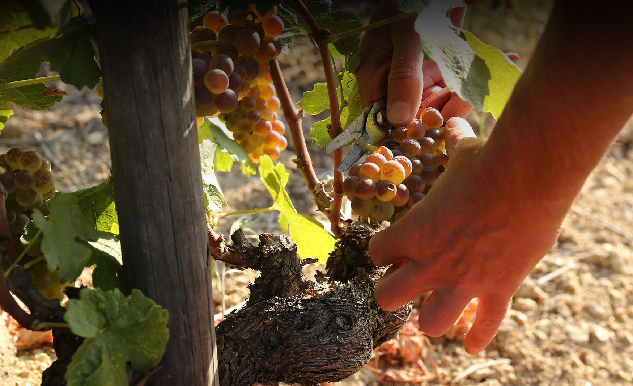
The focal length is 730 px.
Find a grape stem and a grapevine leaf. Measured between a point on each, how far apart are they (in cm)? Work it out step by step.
Grape stem: pixel (365, 27), depth ~ 61.2 cm
Grapevine leaf: pixel (467, 62), depth ~ 56.5 cm
Offset in the image plane ~ 8.5 cm
Depth offset = 61.2 - 56.5 = 4.7 cm
Distance = sqrt(offset in the image plane**2 + depth offset**2) = sqrt(8.5**2 + 4.7**2) = 9.7 cm
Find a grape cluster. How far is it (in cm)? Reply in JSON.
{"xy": [240, 78], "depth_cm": 57.5}
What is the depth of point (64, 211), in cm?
50.1
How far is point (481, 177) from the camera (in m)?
0.512
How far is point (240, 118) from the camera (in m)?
0.743
